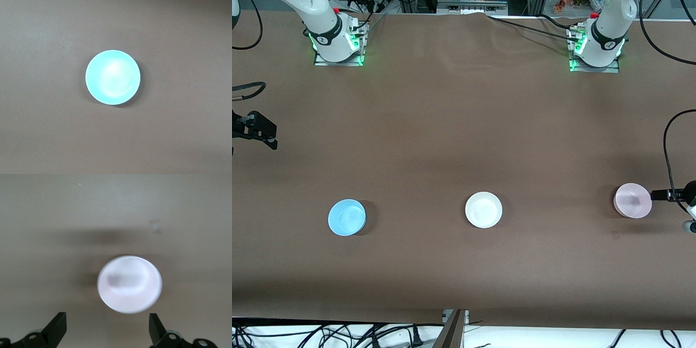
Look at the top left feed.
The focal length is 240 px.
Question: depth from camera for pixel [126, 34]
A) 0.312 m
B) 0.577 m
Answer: B

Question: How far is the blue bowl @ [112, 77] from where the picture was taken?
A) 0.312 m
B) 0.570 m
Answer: B

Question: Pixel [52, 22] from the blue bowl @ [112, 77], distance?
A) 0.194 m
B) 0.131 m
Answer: A

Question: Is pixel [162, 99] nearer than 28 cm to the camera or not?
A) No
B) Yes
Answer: A

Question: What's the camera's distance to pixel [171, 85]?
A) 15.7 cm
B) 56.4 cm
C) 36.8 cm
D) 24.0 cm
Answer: B

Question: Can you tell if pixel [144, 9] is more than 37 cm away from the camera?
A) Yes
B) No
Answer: A

